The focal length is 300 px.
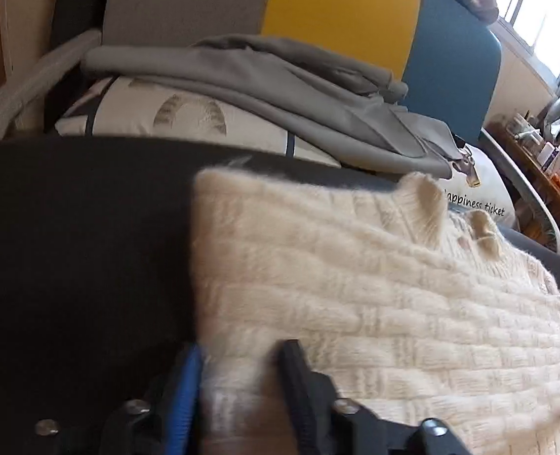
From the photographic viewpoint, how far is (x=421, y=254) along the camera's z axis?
0.178 meters

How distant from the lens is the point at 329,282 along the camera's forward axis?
0.458ft

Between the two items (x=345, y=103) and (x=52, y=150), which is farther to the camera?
(x=345, y=103)

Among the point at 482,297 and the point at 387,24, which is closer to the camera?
the point at 482,297

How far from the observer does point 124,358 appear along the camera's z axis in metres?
0.113

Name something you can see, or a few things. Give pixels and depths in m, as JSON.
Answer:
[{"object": "black leather table", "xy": [12, 260], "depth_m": 0.123}, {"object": "cream knitted sweater", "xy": [382, 299], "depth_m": 0.146}, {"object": "white printed pillow", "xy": [175, 116], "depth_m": 0.426}]

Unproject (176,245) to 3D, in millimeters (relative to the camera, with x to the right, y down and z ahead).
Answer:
(-58, 10, 164)

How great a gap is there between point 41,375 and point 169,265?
8.9 cm

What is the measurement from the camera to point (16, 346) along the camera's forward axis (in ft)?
0.311

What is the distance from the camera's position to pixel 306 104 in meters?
0.502

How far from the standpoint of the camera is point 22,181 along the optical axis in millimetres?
163

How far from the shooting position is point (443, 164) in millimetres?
538

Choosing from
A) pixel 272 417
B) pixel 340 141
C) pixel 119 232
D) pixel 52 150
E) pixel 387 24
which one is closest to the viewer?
pixel 272 417

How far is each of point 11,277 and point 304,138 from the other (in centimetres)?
45.8

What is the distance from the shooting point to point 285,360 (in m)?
0.099

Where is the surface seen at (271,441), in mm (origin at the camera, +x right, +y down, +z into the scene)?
(-1, 73, 85)

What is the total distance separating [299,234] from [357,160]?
41.3 centimetres

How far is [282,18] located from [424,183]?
0.567m
